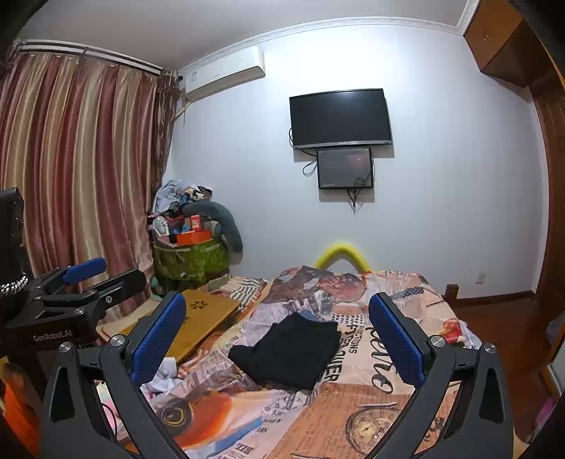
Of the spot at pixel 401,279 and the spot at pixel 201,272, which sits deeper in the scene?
spot at pixel 201,272
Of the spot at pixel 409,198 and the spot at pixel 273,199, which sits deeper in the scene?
spot at pixel 273,199
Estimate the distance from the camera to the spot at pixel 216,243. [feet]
6.0
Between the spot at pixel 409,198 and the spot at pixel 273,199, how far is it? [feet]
3.5
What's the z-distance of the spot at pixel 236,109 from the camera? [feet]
5.6
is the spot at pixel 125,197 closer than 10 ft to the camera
yes
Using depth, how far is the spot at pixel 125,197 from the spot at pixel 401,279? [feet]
6.7
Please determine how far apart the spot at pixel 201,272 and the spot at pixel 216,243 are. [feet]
1.0
